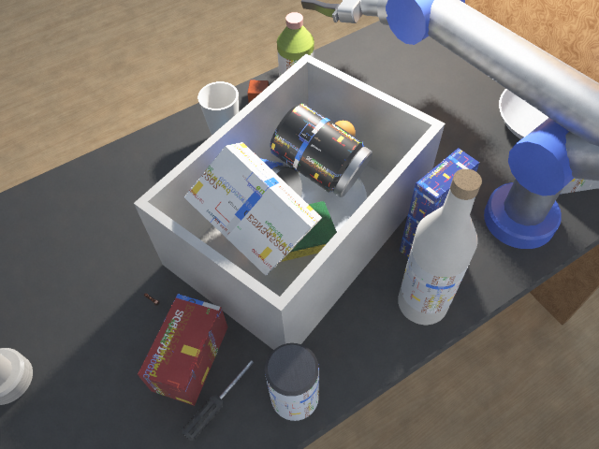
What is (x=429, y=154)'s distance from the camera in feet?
2.755

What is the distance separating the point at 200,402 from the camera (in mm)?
771

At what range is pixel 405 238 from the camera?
0.857 m

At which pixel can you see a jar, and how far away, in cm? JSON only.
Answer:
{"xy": [319, 150], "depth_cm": 75.9}

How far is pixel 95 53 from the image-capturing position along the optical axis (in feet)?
6.995

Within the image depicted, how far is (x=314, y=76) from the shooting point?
0.917 metres

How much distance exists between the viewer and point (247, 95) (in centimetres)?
110.4

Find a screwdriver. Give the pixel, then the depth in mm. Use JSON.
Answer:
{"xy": [209, 411], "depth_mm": 743}

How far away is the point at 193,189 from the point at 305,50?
411 mm

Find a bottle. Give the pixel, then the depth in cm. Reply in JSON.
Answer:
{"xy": [441, 253], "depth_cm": 66.7}

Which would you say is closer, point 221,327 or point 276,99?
point 221,327

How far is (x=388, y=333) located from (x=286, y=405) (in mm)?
206

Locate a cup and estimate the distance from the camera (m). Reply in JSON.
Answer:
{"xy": [218, 99], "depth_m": 0.990}

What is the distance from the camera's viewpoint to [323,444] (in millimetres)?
1322

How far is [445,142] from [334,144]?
1.138 feet

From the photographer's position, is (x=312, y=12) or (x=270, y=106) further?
(x=312, y=12)

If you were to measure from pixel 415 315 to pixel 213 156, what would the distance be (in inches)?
14.90

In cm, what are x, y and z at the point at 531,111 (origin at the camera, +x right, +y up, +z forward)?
(44.0, 21.4, 105.4)

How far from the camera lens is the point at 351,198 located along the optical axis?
939 mm

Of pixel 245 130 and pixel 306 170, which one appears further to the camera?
pixel 245 130

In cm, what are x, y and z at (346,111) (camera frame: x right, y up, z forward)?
(7.9, 18.8, 92.6)
